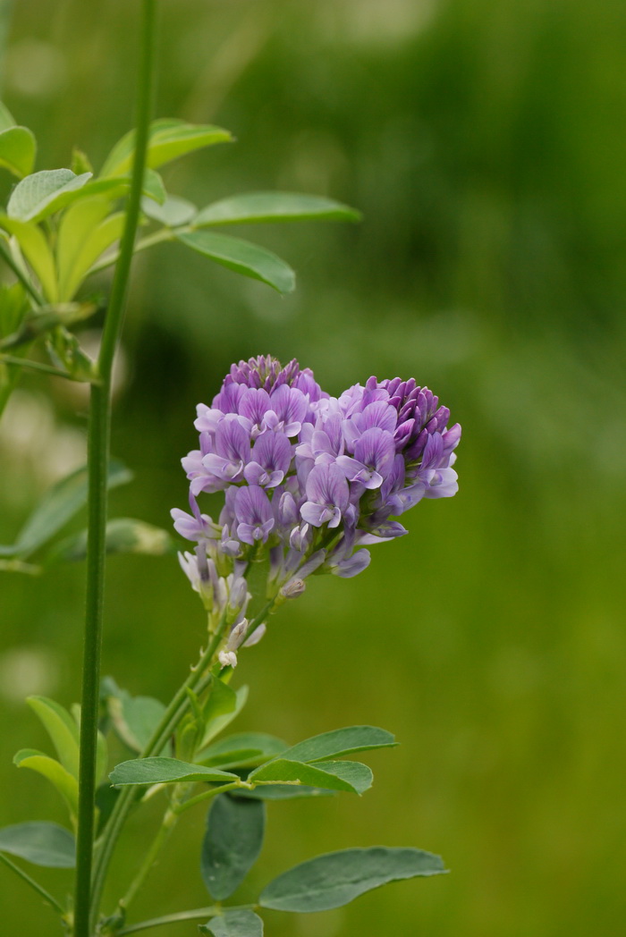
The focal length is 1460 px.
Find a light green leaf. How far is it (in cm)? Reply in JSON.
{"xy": [345, 878], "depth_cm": 21.9}
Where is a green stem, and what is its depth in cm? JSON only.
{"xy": [157, 745], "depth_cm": 20.4}
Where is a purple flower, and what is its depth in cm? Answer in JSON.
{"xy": [325, 495], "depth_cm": 20.1}
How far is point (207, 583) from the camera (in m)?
0.21
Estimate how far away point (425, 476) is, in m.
0.21
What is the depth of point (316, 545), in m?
0.21
